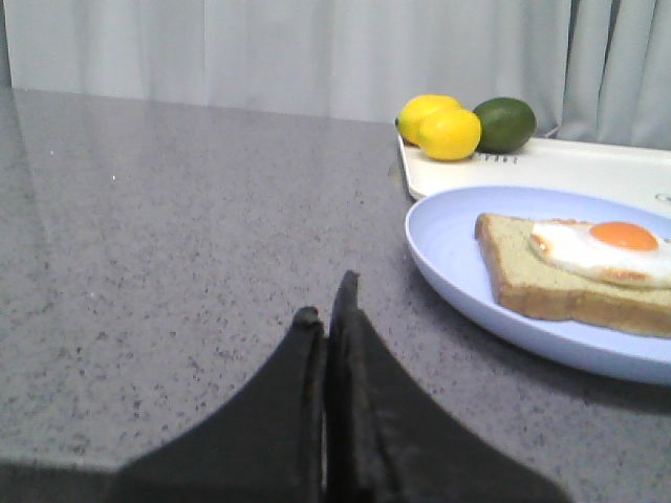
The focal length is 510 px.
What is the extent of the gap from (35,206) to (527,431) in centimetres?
36.8

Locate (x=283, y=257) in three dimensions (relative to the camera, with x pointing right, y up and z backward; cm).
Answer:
(-3.6, -2.0, -34.6)

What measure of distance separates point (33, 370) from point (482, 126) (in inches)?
20.68

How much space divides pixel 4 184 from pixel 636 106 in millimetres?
792

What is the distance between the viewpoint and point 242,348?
253 millimetres

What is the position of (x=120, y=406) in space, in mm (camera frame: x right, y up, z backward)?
(-89, -73, -212)

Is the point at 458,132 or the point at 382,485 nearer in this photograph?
the point at 382,485

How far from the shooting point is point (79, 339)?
250 millimetres

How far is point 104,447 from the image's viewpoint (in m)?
0.193

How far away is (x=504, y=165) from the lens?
0.593 metres

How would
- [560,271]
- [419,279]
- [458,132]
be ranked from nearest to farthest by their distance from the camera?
[560,271], [419,279], [458,132]

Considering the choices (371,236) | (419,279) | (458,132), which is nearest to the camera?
(419,279)

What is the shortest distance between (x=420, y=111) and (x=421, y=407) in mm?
559

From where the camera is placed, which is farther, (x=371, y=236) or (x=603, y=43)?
(x=603, y=43)

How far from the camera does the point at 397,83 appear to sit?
0.748 meters

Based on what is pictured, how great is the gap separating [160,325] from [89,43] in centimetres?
62.3

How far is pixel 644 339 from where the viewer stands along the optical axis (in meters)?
0.284

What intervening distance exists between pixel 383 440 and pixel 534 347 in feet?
0.653

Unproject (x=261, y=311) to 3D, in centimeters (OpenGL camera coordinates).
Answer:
(-4.1, -4.6, -28.3)

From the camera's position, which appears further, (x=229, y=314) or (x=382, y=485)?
(x=229, y=314)

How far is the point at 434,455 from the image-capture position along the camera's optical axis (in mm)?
64

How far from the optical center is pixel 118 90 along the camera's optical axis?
30.08 inches

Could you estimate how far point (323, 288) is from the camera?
312 mm
